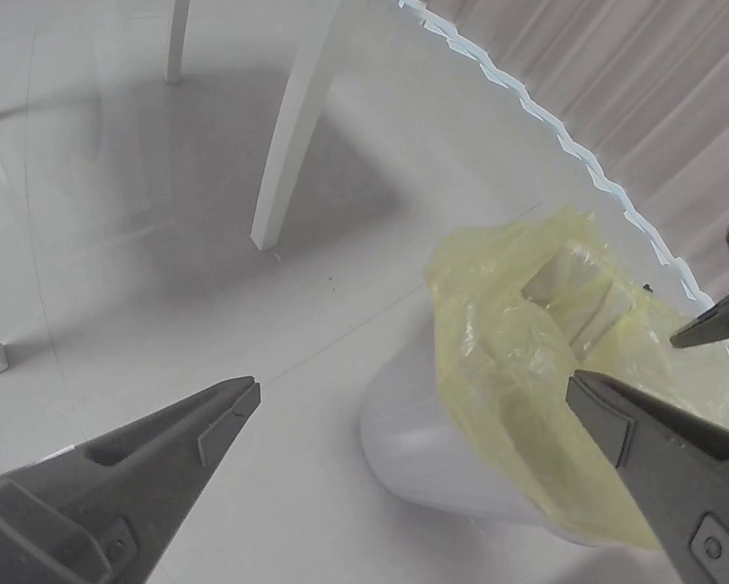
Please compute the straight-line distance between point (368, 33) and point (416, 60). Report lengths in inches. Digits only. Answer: 7.3
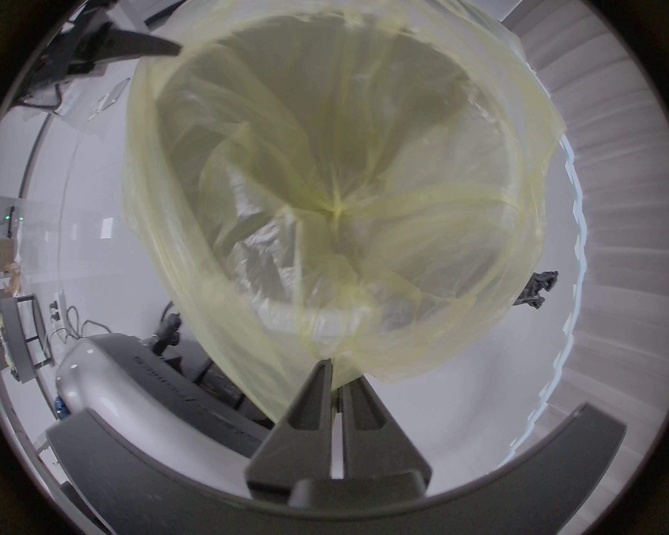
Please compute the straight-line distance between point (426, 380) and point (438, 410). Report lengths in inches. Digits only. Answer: 5.3
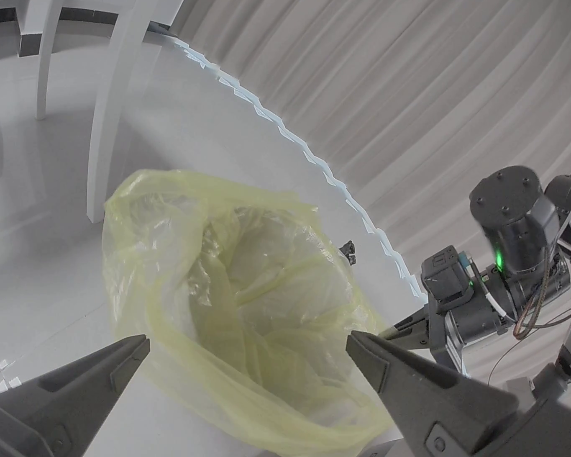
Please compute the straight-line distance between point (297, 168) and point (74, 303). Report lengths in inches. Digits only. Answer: 41.5
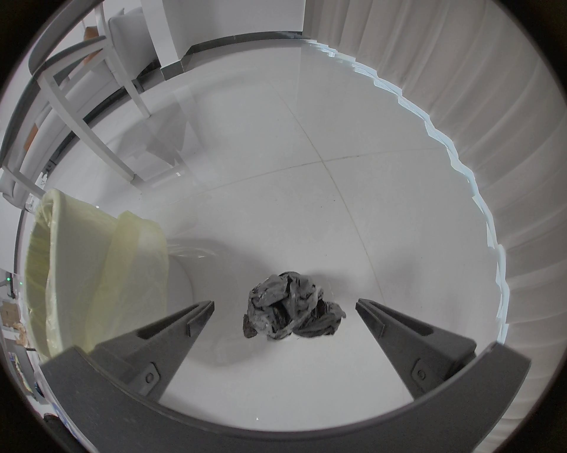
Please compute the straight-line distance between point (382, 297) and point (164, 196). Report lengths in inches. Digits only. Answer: 21.2
